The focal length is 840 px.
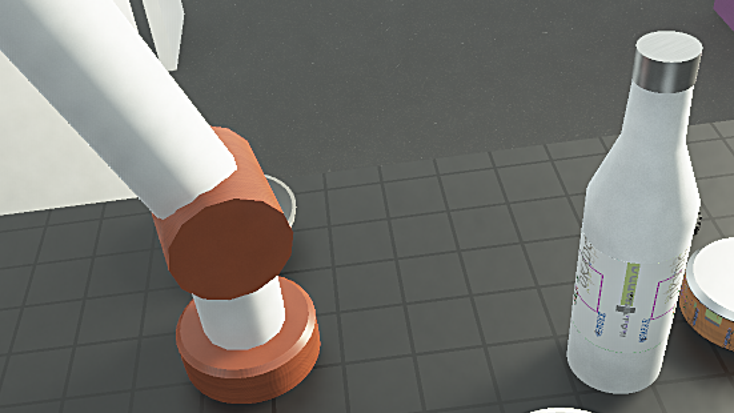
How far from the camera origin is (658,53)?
408 millimetres

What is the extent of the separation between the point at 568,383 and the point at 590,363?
0.082ft

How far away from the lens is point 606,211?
457mm

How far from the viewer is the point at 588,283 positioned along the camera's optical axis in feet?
1.627

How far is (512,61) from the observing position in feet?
8.061

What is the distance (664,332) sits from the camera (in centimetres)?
50.9

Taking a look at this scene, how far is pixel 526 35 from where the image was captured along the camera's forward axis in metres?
2.568

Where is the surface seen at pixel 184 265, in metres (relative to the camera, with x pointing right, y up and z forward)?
(-0.103, -0.034, 0.468)

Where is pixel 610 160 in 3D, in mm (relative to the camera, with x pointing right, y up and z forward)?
(130, 24, 455)

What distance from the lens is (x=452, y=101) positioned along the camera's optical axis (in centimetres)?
232.3

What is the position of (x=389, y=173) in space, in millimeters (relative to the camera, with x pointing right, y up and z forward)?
(20, 28, 735)

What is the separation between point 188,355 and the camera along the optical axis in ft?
1.788

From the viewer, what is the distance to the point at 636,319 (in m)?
0.491

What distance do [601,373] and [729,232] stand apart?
19.0 centimetres
